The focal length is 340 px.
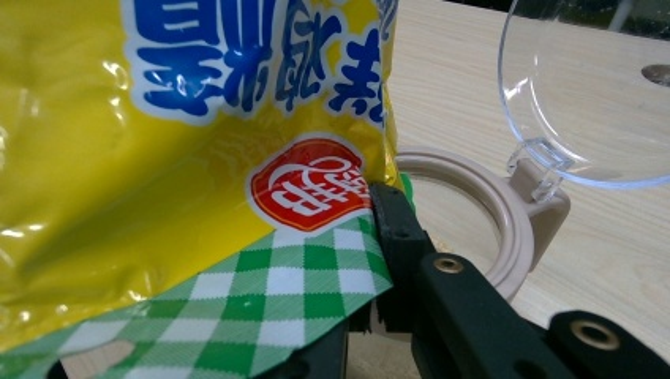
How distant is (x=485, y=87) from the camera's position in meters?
0.348

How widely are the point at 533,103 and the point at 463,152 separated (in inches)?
6.33

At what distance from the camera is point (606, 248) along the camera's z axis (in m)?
0.213

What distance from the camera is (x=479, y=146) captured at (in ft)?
0.944

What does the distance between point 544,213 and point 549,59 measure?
58 mm

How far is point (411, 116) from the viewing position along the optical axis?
324mm

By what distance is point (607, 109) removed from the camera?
11.4cm

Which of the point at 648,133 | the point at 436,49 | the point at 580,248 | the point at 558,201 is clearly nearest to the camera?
the point at 648,133

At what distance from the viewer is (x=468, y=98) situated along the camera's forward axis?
33.8cm

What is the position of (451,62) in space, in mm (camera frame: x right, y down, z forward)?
(133, -144, 389)

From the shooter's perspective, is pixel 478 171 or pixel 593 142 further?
pixel 478 171

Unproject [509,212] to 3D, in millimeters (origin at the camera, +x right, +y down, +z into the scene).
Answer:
(63, 8, 123)

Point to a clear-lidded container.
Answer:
(506, 229)

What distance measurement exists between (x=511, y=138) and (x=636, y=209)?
3.90 inches

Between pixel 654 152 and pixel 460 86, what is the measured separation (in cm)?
27.3

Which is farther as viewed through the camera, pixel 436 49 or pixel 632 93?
pixel 436 49

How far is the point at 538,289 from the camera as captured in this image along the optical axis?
19.9 cm

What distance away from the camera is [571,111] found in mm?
121
